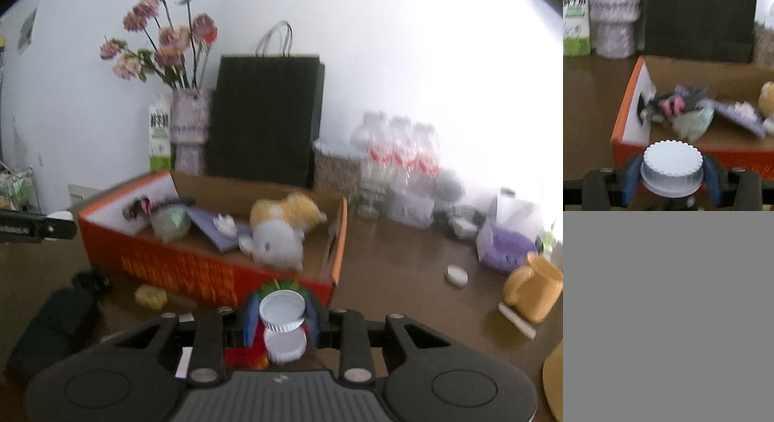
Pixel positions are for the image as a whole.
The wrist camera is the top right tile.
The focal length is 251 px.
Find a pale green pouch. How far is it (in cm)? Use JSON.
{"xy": [695, 119], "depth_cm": 31.8}
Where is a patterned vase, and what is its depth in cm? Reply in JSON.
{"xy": [615, 9], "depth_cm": 54.7}
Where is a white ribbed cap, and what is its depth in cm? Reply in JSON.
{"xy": [672, 168], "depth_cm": 13.2}
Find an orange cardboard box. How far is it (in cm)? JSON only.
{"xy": [746, 160], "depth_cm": 22.4}
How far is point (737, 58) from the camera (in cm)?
59.4
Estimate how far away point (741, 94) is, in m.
0.45
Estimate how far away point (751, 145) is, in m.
0.34
